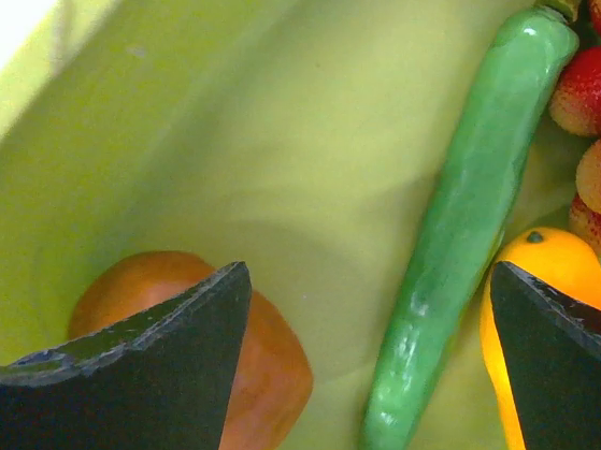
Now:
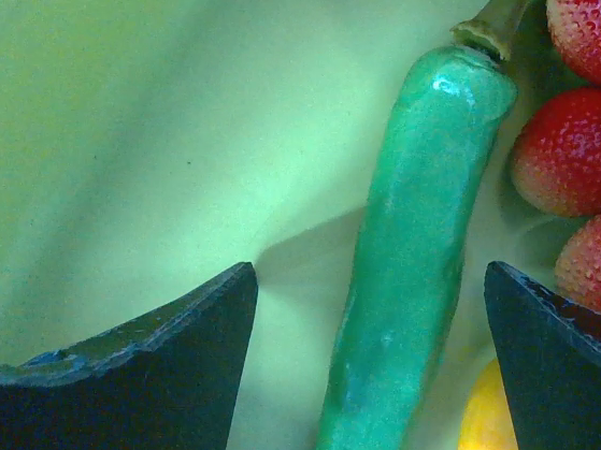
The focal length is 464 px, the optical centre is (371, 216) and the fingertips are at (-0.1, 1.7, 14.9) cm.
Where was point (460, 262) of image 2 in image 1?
[523, 161]
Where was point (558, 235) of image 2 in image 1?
[578, 150]
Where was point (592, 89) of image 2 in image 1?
out of view
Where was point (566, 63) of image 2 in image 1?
[597, 30]
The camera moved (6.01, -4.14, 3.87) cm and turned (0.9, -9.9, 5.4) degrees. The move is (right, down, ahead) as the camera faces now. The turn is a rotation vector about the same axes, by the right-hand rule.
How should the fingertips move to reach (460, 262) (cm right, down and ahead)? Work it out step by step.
In image 1: (523, 161)
Lens distortion: small
Corrected for the turn = (523, 161) rotated by (-0.9, 9.9, -5.4) degrees = (611, 145)
Shift in x = 611 - 460 = 151 px
Pixels from centre = 611 - 371 = 240 px
Depth = (focal length * move right - pixels from centre * move ahead) / shift = (464 * 6.01 - 240 * 3.87) / 151 = (2788.64 - 928.8) / 151 = 1859.84 / 151 = 12.3 cm
Right of the camera = (x - centre x) * depth / focal length = (460 - 371) * 12.3 / 464 = 2.4 cm
Down from the camera = (y - centre y) * depth / focal length = (262 - 216) * 12.3 / 464 = 1.2 cm
Offset = (right, down, depth) - fingertips = (2.4, 1.2, 12.3) - (-0.1, 1.7, 14.9) = (2.5, -0.5, -2.6) cm
Would closing now pinch that exact spot? no
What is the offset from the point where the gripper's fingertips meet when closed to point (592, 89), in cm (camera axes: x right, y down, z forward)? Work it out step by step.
In image 1: out of view, so can't triangulate
Depth ~ 13.2 cm
Right of the camera = (x - centre x) * depth / focal length = (592 - 371) * 13.2 / 464 = 6.3 cm
Down from the camera = (y - centre y) * depth / focal length = (89 - 216) * 13.2 / 464 = -3.6 cm
Offset = (right, down, depth) - fingertips = (6.3, -3.6, 13.2) - (-0.1, 1.7, 14.9) = (6.4, -5.3, -1.7) cm
Would closing now pinch that exact spot? no
